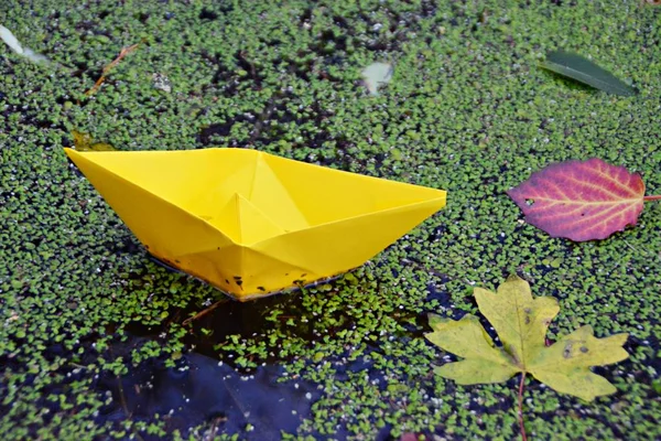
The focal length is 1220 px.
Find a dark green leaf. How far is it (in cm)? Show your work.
Position in the image: (585, 72)
Endpoints: (546, 56), (635, 93)
Span in pixels = √((635 − 546)² + (93 − 56)²) = 96 px
Physical span ≈ 5.5 cm
Distance from the camera = focal length × physical span / span in pixels = 1220 × 5.5 / 96 = 69.9 cm
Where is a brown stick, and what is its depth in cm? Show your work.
Position in the image: (110, 66)
Endpoints: (86, 94), (136, 43)
Span in pixels = √((136 − 86)² + (94 − 43)²) = 71 px
Physical span ≈ 4.1 cm
Distance from the camera = focal length × physical span / span in pixels = 1220 × 4.1 / 71 = 70.5 cm
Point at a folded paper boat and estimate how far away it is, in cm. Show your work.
Position in the image: (253, 214)
Endpoints: (78, 168), (435, 211)
Span in pixels = √((435 − 78)² + (211 − 168)²) = 360 px
Physical span ≈ 16.0 cm
Distance from the camera = focal length × physical span / span in pixels = 1220 × 16.0 / 360 = 54.2 cm
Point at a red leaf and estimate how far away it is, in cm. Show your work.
Position in the image: (581, 199)
Endpoints: (513, 200), (642, 197)
Span in pixels = √((642 − 513)² + (200 − 197)²) = 129 px
Physical span ≈ 6.4 cm
Distance from the camera = focal length × physical span / span in pixels = 1220 × 6.4 / 129 = 60.5 cm
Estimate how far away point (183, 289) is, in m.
0.560
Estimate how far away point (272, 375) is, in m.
0.527
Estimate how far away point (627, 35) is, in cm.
74.0
